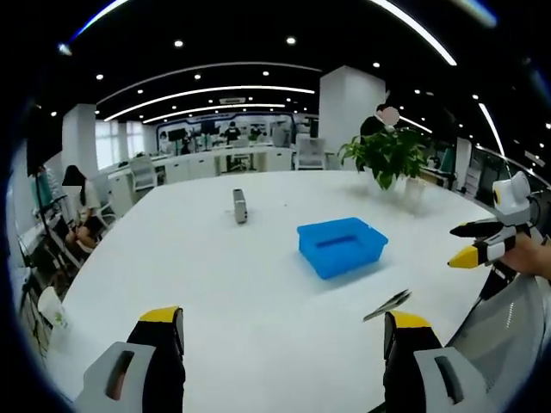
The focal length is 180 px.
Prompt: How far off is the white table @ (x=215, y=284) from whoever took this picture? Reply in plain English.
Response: From the lens, the white table @ (x=215, y=284) is about 0.299 m away.

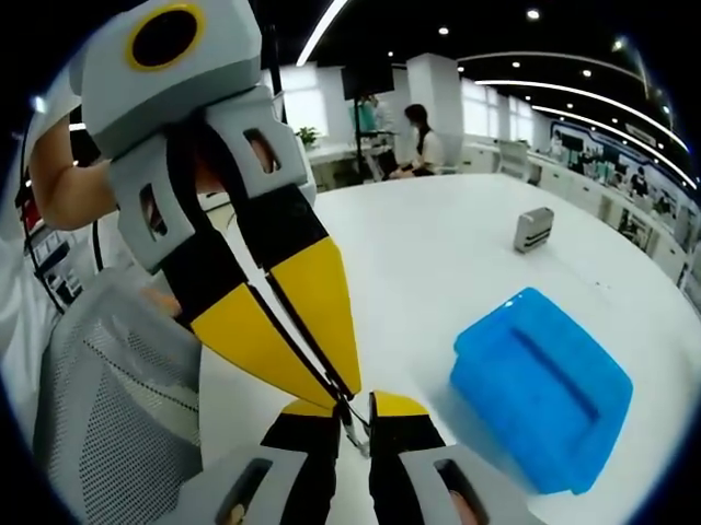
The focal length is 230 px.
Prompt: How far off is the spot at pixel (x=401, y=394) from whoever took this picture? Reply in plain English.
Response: From the lens, the spot at pixel (x=401, y=394) is about 0.177 m away.

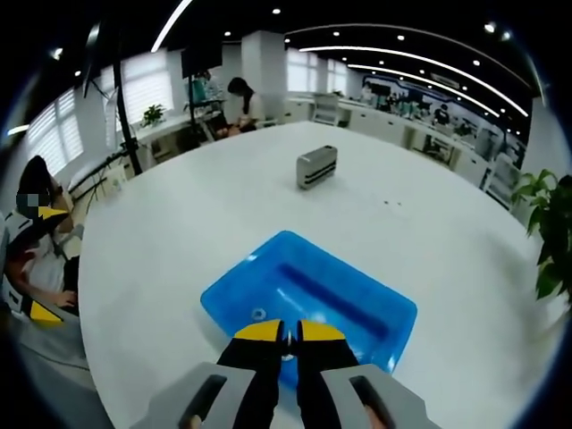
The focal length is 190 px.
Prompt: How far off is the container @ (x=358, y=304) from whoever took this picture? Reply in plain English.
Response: From the lens, the container @ (x=358, y=304) is about 0.183 m away.

